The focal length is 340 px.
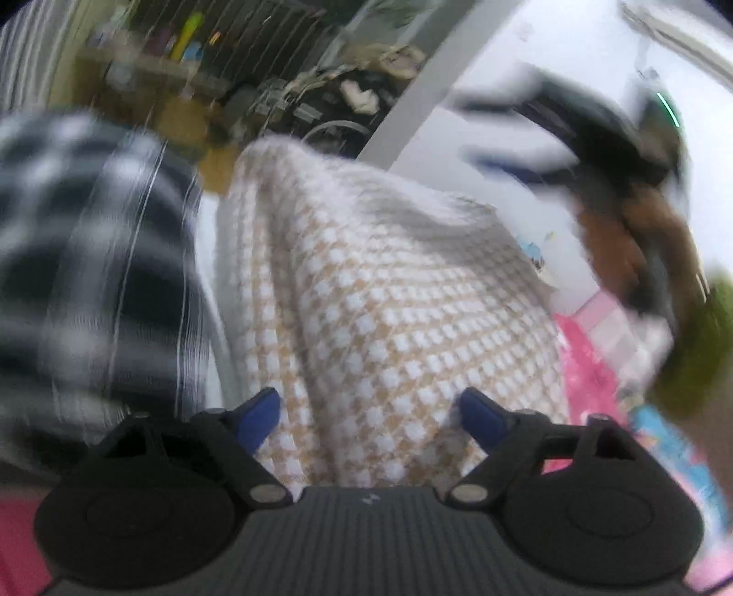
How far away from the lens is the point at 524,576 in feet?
0.126

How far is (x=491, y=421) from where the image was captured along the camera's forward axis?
0.104 metres

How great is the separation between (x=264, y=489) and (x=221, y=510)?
11 millimetres

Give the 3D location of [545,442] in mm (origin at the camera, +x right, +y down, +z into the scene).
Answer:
(48, 34, 80)

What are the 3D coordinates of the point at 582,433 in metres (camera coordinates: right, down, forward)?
(0.060, 0.033, 0.078)

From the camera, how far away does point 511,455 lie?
7.2 centimetres

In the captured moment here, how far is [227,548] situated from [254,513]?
11 millimetres

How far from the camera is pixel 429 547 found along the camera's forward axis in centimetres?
4.8

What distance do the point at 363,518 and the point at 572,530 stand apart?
40mm

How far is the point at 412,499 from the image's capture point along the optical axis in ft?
0.200

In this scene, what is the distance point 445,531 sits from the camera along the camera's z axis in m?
0.052

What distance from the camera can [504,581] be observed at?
38 mm

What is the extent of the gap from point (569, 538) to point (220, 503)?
0.219 feet

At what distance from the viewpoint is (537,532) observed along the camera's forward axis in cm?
4.7
